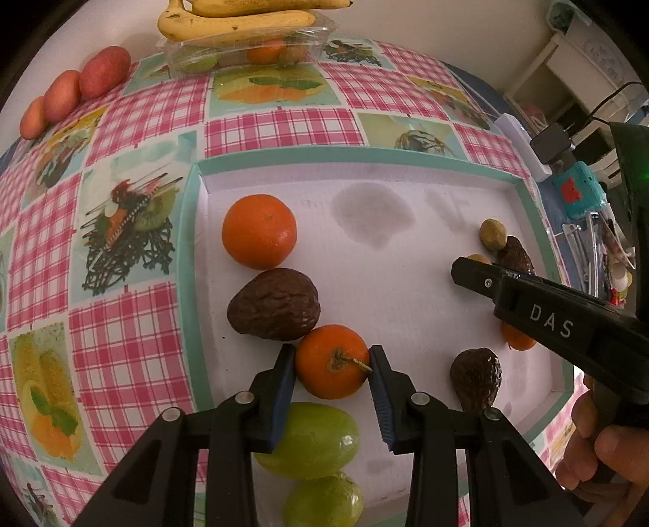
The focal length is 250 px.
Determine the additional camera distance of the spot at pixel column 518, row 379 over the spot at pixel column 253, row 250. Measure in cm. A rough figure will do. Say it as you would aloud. Four centimetres
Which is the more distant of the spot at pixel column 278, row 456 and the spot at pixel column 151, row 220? The spot at pixel column 151, row 220
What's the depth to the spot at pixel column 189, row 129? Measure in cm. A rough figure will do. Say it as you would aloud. Fourteen centimetres
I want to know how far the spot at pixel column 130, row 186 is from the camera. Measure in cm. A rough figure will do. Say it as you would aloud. Thirteen centimetres
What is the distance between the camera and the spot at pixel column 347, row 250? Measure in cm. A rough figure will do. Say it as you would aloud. Fifteen centimetres
